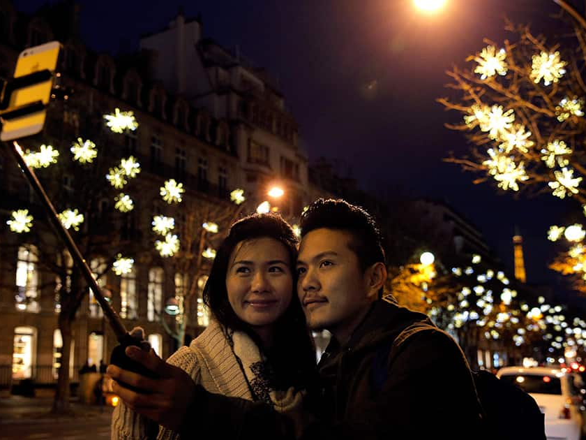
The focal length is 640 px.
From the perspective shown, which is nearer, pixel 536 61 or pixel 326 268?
pixel 326 268

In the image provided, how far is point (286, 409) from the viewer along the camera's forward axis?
7.69 ft

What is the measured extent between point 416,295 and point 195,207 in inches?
599

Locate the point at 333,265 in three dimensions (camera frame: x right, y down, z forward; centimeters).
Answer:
(16, 18, 251)

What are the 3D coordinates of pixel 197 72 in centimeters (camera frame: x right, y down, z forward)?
(-747, -1152, 5059)

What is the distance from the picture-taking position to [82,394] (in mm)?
28237

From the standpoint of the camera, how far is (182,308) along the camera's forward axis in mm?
29187

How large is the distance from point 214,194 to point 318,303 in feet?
145

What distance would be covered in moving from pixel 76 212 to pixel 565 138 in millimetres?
15452

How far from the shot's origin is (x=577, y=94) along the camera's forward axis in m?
13.4

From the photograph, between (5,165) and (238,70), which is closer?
(5,165)

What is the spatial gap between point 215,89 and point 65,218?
30813 mm

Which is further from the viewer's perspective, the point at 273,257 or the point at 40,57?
the point at 273,257

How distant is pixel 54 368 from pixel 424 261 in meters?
20.5

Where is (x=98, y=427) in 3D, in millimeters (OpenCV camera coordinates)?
(-6011, 6401, 19995)

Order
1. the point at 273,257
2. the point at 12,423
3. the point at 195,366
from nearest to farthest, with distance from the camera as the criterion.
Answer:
1. the point at 195,366
2. the point at 273,257
3. the point at 12,423

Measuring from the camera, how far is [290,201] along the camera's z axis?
53.1 meters

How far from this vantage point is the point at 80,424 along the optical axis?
825 inches

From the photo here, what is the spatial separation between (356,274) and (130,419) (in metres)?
0.98

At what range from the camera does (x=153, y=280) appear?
1611 inches

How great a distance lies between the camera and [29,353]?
32.0 metres

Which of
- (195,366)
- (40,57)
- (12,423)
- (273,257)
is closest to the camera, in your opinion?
(40,57)

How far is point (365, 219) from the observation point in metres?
2.62
